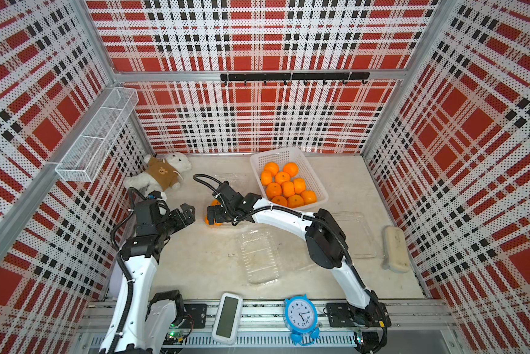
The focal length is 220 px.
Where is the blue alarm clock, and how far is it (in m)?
(301, 313), 0.726 m
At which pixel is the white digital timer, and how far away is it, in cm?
(229, 309), 72.3 cm
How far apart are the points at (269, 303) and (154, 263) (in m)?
0.457
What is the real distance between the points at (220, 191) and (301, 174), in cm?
53.9
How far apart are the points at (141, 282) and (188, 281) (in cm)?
39.6
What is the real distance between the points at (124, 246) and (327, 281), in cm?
69.4
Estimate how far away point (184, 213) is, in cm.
70.7
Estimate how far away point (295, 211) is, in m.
0.585
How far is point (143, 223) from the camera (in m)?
0.577
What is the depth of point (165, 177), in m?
1.048
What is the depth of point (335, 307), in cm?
76.0
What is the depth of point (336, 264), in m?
0.546
